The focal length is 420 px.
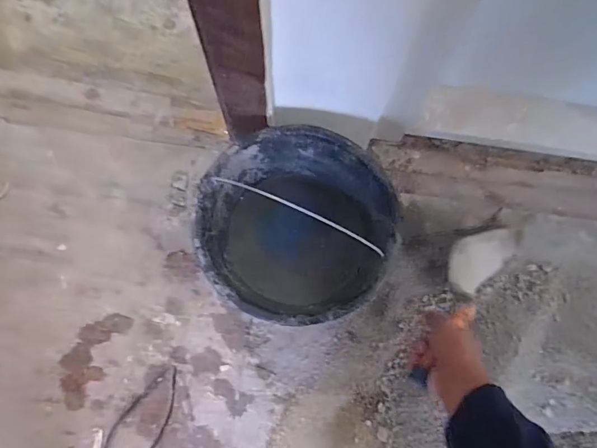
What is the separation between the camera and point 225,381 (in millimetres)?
659

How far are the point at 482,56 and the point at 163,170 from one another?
2.690 ft

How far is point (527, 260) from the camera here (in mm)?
709

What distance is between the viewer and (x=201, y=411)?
651 millimetres

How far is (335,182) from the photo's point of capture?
2.051ft

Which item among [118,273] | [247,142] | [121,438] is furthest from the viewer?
[118,273]

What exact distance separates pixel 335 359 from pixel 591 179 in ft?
1.76

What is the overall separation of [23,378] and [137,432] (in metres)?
0.20

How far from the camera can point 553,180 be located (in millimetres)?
717

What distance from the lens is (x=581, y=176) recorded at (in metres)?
0.74

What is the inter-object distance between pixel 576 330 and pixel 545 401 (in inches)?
4.60

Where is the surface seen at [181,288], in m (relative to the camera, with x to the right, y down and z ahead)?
(-0.193, 0.106, 0.694)

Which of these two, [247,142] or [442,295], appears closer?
[247,142]

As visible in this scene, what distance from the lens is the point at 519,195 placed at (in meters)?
0.73

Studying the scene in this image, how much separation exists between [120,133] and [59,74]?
16.8cm

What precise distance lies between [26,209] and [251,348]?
1.481ft

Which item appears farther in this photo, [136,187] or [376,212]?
[136,187]

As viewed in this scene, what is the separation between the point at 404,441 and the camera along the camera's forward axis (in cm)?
61.7

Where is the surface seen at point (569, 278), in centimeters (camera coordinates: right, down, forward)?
(44.0, 8.9, 68.4)

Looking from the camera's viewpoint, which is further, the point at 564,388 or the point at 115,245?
the point at 115,245

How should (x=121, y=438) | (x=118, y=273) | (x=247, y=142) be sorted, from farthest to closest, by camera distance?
(x=118, y=273), (x=121, y=438), (x=247, y=142)

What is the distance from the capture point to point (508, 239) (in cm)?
69.9

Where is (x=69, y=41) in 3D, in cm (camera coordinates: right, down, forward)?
(-48.5, -38.6, 89.3)
